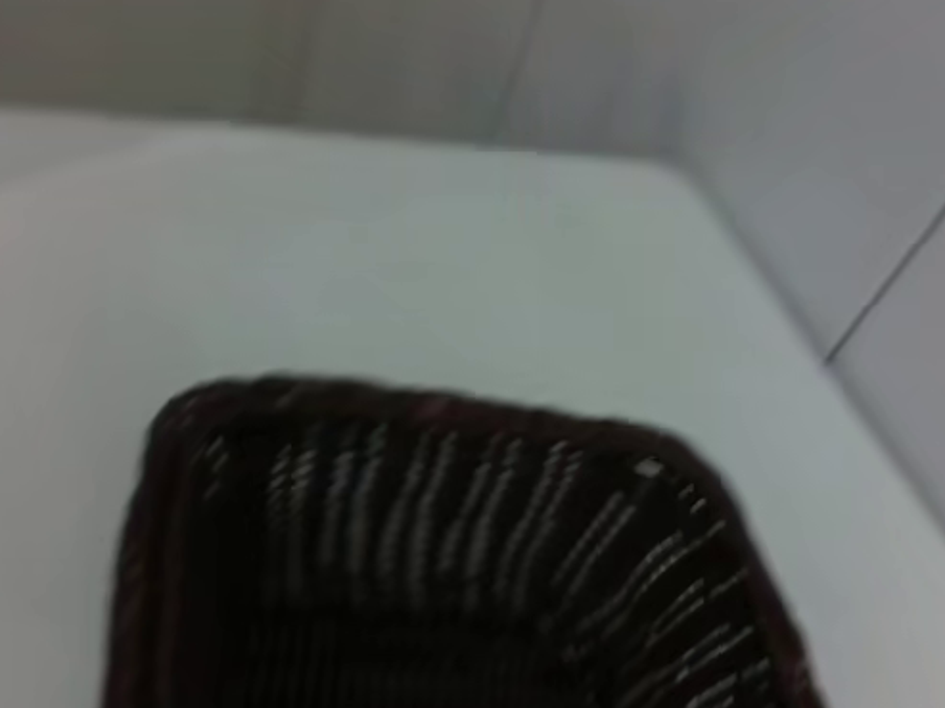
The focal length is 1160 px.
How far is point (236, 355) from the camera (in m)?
0.48
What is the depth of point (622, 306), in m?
0.60
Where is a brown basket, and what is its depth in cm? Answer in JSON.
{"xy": [457, 655], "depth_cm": 40.8}
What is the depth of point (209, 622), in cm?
34.9
